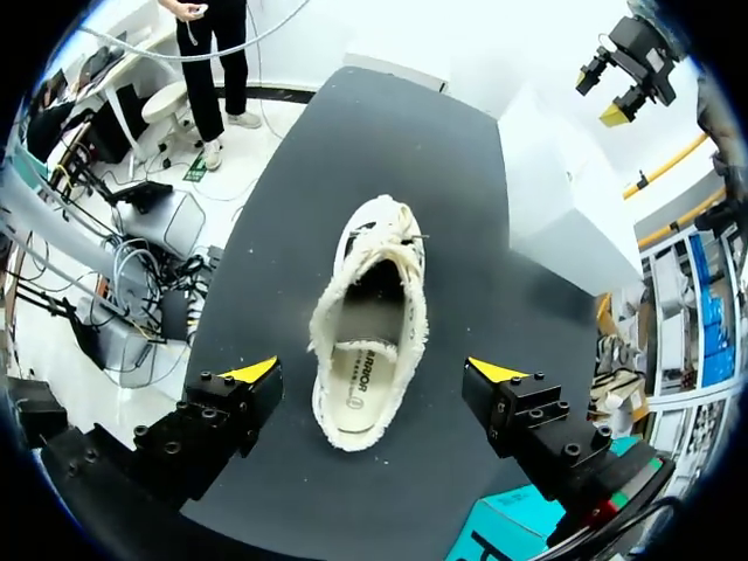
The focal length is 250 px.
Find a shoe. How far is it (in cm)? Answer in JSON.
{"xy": [362, 365], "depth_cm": 23.6}
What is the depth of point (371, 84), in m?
0.409
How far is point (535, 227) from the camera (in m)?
0.297
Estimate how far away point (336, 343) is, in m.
0.192
